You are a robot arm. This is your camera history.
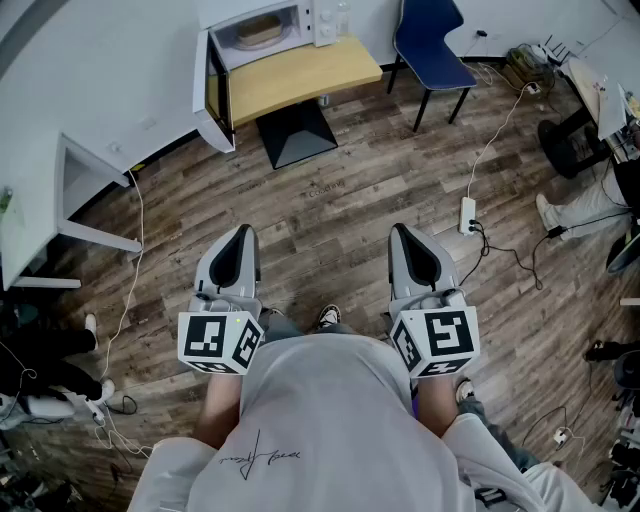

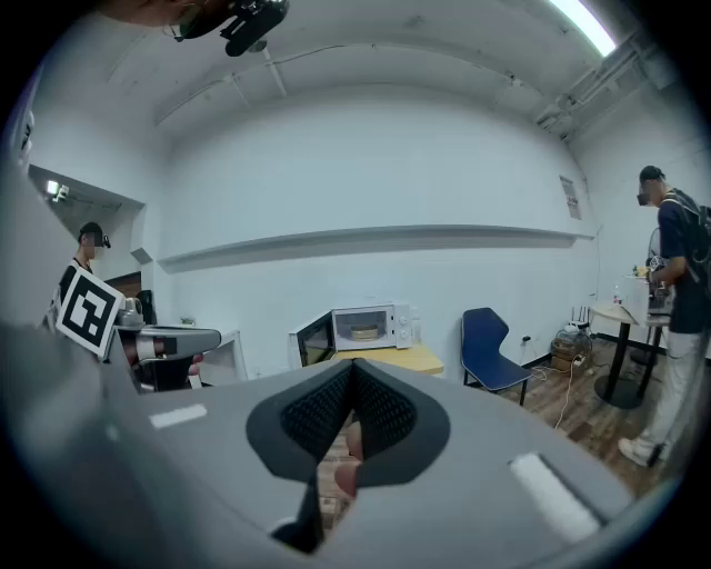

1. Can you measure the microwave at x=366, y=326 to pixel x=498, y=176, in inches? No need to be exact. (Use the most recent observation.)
69 inches
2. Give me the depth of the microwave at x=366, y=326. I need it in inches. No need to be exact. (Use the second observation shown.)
38 inches
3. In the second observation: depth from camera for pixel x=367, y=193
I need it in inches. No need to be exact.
45 inches
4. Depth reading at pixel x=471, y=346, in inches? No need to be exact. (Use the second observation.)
43 inches
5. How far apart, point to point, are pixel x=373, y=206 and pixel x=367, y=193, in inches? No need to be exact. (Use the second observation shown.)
4 inches
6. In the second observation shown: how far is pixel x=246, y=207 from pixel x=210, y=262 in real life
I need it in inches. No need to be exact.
28 inches
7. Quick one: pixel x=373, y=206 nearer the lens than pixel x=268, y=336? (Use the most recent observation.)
yes
